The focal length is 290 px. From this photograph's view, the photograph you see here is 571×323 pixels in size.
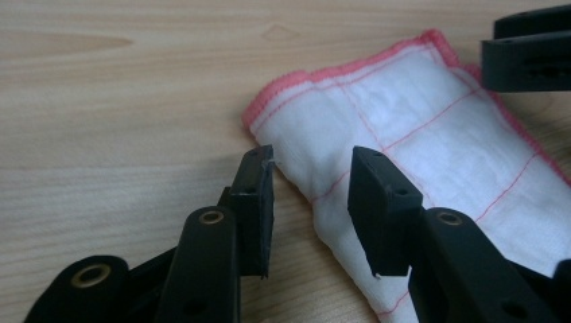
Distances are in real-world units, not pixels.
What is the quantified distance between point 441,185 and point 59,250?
0.144 metres

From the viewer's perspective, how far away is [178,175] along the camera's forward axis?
0.112m

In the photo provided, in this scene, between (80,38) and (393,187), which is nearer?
(393,187)

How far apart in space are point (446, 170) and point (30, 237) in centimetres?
15.9

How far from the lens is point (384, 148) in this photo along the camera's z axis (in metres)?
0.128

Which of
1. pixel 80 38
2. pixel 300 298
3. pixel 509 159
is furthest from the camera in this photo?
pixel 509 159

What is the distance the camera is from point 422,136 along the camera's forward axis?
0.139 metres

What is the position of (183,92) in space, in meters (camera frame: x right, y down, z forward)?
(-0.045, -0.031, 0.129)

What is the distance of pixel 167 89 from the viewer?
127mm

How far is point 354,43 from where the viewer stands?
169mm

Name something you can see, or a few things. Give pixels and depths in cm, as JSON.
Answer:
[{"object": "cloth", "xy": [404, 141], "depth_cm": 13.5}]

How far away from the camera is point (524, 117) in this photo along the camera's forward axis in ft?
0.584

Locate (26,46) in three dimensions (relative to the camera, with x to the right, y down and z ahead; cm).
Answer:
(-10.7, -4.8, 12.0)

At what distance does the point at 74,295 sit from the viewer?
0.170ft

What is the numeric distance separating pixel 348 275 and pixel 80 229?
95 mm

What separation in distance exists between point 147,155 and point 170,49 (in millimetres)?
56

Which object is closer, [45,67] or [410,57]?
[45,67]

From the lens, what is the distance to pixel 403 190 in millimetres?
74
